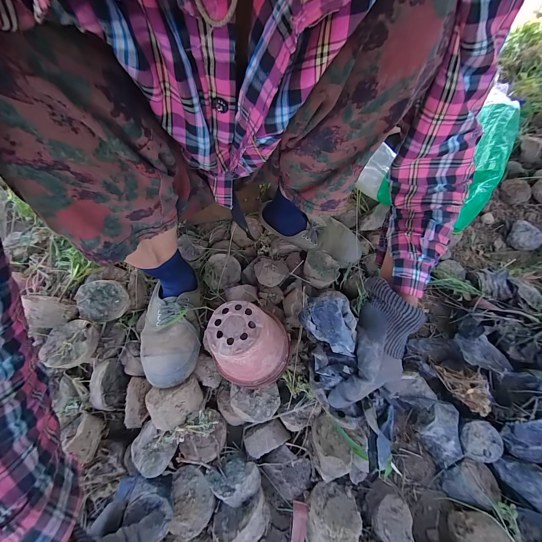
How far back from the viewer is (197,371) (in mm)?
382

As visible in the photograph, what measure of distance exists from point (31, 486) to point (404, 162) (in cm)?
43.0

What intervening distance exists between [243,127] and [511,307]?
583 millimetres

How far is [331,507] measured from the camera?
32.9cm

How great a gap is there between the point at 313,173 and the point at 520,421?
46.1 cm

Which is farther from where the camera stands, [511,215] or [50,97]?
[511,215]

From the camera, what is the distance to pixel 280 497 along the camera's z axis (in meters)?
0.37

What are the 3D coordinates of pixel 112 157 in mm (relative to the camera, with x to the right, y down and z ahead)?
(-103, -74, 159)

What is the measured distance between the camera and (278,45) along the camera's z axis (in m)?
0.14

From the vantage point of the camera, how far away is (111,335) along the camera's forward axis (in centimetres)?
42.6

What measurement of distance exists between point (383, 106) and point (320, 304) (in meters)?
0.20

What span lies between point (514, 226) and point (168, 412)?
2.693 ft

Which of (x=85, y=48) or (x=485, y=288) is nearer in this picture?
(x=85, y=48)

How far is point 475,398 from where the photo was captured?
36.1cm

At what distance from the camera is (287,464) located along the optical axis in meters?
0.36

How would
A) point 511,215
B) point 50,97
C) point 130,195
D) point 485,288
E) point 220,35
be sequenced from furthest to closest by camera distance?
point 511,215 > point 485,288 > point 130,195 > point 220,35 > point 50,97

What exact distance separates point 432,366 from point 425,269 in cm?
23.4

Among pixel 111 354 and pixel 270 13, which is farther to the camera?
pixel 111 354

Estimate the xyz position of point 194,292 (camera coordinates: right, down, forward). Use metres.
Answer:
(-0.133, 0.038, 0.428)

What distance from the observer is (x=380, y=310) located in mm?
282

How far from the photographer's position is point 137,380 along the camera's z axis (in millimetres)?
397

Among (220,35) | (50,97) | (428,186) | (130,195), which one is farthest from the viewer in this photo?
(428,186)

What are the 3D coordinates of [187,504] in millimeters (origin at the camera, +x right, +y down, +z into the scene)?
(-117, 329, 344)
